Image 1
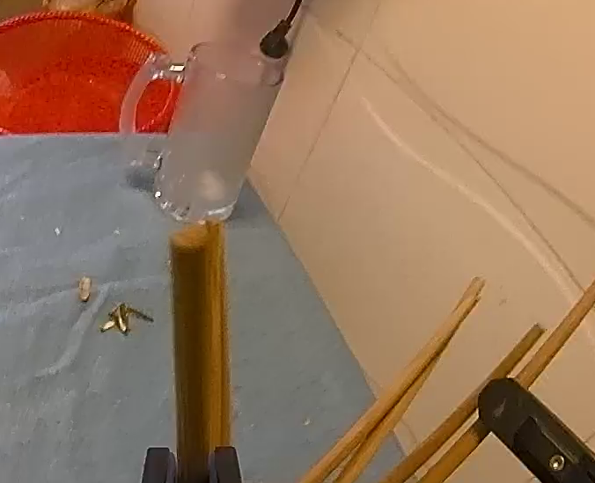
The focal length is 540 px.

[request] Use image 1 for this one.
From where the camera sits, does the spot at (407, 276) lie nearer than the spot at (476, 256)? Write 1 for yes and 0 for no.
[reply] 0
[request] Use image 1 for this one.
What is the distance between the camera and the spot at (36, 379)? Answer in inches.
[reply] roughly 12.3 inches
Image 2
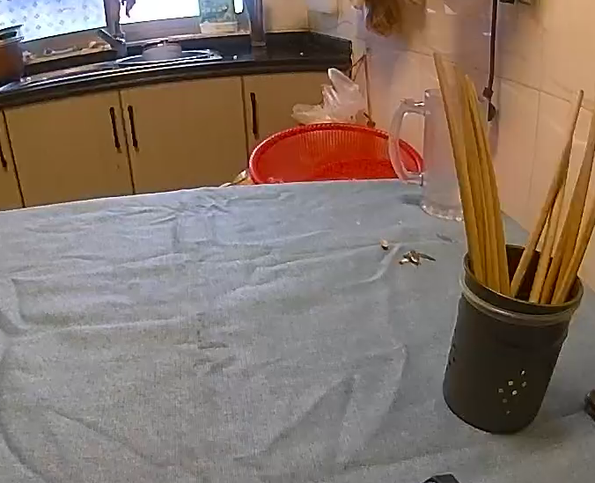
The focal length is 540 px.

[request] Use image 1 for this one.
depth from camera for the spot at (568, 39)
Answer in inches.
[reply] roughly 14.9 inches
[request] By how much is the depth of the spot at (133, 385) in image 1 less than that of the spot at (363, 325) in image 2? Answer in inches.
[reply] 3.9 inches
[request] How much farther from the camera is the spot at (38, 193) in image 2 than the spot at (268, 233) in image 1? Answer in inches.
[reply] 41.6 inches
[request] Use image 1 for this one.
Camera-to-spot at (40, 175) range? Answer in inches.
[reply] roughly 17.9 inches
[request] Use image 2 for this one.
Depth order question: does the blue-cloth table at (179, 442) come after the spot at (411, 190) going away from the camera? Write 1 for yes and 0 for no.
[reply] 0
